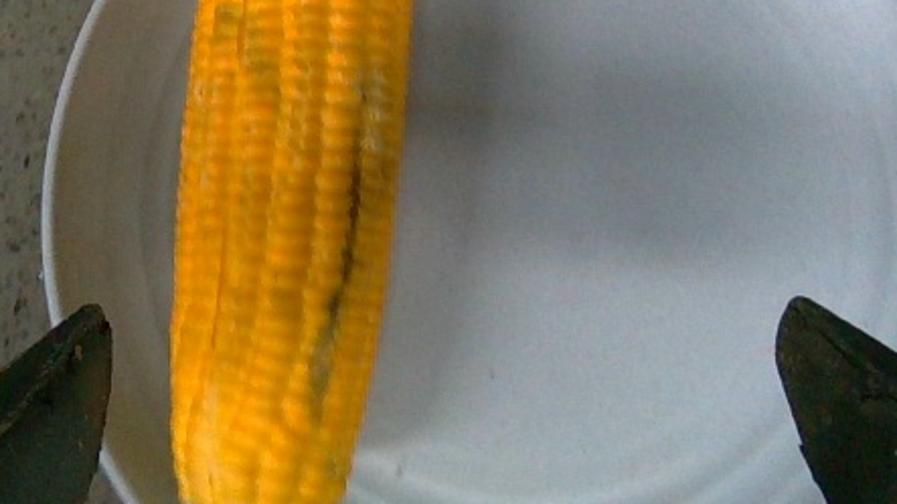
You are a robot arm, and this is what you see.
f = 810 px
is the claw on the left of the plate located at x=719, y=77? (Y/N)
Y

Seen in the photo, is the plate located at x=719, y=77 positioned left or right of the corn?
right

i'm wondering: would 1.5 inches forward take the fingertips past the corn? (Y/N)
N

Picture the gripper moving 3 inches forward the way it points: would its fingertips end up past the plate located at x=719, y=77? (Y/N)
N

